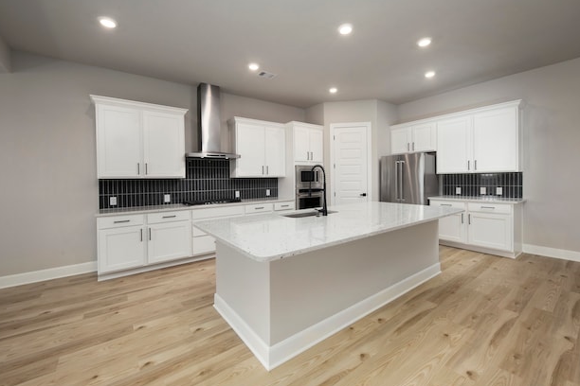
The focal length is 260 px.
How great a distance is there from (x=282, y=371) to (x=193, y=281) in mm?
1863

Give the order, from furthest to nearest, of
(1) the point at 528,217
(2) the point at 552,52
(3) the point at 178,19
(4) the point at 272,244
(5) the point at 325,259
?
(1) the point at 528,217, (2) the point at 552,52, (3) the point at 178,19, (5) the point at 325,259, (4) the point at 272,244

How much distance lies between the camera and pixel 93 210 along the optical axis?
3570 millimetres

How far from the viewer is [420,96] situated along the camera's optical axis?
501 centimetres

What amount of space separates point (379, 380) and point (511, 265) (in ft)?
10.1

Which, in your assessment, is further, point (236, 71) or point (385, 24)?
point (236, 71)

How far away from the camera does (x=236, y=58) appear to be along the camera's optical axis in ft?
11.0

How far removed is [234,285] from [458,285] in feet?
7.99

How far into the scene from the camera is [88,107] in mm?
3524

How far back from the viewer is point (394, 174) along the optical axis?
4895 millimetres

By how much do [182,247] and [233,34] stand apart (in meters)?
2.79

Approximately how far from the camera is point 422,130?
4795mm

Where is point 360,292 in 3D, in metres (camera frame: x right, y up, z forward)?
(0.63, -0.88, 2.29)

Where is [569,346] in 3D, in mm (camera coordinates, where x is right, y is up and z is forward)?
(1977, -1089, 1803)

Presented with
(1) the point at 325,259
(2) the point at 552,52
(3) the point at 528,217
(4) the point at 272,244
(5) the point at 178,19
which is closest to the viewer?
(4) the point at 272,244

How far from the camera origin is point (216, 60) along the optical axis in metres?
3.40

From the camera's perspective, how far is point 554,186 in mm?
3669

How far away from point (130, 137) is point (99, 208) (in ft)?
3.50

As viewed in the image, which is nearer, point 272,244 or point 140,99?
point 272,244

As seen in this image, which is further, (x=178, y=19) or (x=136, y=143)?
(x=136, y=143)

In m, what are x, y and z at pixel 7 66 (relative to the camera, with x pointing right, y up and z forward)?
(-3.19, 1.43, 2.99)

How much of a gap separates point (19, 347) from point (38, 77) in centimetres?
307

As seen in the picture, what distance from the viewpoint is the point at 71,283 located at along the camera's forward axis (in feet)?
10.4
